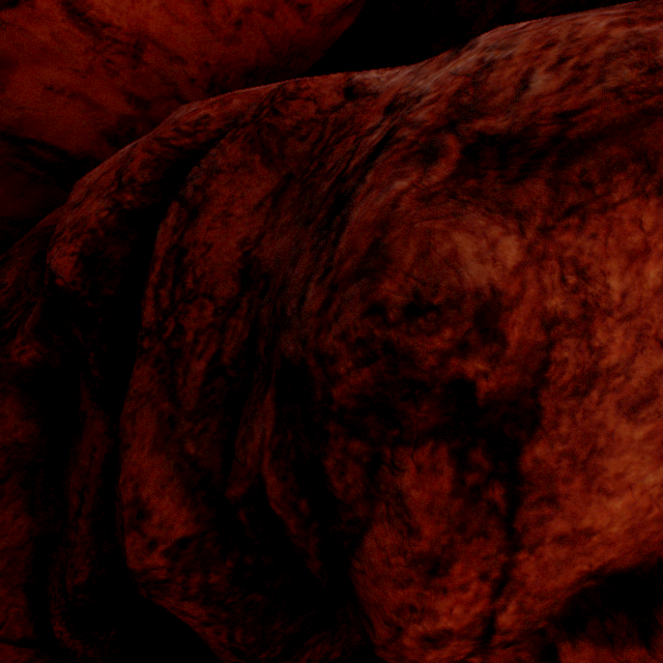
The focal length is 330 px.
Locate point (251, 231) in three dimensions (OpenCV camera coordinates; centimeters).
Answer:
(-57, -72, 237)

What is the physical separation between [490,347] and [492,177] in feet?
2.70

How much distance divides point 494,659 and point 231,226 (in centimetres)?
284

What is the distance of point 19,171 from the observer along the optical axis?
17.2ft

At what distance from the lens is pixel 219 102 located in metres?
3.22

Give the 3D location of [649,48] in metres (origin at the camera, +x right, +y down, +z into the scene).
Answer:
(1.48, -1.32, 1.55)

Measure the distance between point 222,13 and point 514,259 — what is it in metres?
5.76

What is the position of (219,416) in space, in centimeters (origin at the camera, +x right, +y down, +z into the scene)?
(-75, 57, 221)

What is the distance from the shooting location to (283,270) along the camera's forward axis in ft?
6.55

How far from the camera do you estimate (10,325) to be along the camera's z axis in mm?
3553

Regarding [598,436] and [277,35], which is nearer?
[598,436]

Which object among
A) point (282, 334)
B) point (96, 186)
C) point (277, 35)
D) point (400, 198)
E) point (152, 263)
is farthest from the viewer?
point (277, 35)

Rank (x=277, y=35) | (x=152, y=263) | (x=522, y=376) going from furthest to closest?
(x=277, y=35) > (x=152, y=263) > (x=522, y=376)

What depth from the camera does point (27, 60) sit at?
435 cm

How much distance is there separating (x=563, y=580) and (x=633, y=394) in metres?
0.86

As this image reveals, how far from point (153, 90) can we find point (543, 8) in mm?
7804

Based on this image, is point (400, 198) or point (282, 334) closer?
point (400, 198)

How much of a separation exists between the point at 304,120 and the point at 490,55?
51.8 inches

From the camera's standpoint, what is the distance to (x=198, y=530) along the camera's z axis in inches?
78.2

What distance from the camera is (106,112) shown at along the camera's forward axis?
194 inches

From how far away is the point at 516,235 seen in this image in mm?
1289

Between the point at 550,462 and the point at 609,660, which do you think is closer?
the point at 550,462

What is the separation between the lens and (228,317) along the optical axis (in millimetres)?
2287
